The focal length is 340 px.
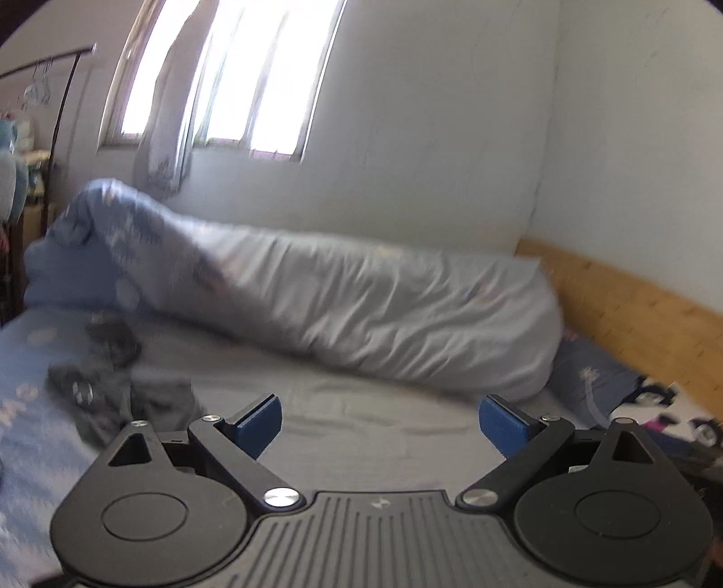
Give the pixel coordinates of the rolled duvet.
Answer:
[362,308]

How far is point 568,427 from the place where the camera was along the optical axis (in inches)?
3.38

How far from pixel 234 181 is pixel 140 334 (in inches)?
29.49

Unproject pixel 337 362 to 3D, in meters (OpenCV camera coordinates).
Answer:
(-0.095, 0.100, 0.751)

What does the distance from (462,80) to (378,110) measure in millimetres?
432

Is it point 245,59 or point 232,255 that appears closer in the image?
point 232,255

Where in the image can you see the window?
(235,73)

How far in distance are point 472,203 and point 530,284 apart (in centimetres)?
57.6

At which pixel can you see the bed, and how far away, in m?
(371, 407), 0.653 m

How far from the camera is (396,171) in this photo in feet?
4.256

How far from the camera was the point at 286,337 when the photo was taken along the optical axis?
0.737 m

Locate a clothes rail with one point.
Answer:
(63, 101)

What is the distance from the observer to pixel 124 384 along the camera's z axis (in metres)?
0.443

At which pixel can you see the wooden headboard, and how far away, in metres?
[633, 308], 0.934 metres

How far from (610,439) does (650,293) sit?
1165mm

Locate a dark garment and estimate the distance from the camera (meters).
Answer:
(113, 389), 0.427 meters

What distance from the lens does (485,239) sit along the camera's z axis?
1.501m

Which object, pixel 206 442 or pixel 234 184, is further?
pixel 234 184

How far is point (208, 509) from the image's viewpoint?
0.174 feet

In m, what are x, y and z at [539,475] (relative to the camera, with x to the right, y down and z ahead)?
(0.038, 0.037, 0.067)

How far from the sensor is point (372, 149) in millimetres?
1244

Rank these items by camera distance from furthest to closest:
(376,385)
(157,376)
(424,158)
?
1. (424,158)
2. (376,385)
3. (157,376)

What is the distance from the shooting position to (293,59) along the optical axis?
1.077 metres
